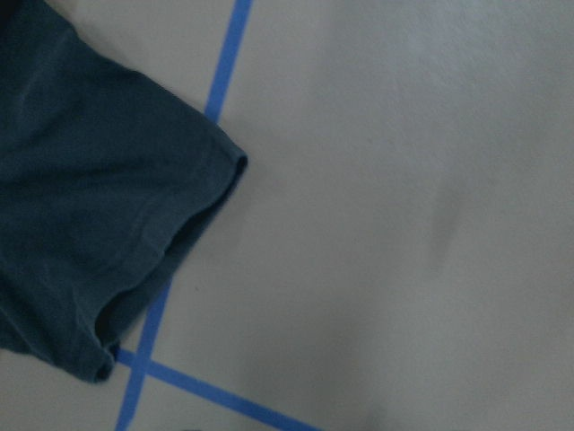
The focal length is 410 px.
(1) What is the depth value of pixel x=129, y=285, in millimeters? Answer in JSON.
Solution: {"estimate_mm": 251}
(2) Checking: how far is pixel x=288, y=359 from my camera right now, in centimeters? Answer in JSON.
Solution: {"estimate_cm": 24.2}
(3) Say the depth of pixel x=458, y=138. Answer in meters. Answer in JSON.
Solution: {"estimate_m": 0.220}
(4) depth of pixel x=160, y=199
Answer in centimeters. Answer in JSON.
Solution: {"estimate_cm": 24.3}
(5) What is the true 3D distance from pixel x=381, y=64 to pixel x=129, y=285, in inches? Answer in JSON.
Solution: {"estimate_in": 7.6}
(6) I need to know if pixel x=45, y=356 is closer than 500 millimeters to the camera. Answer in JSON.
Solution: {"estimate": true}
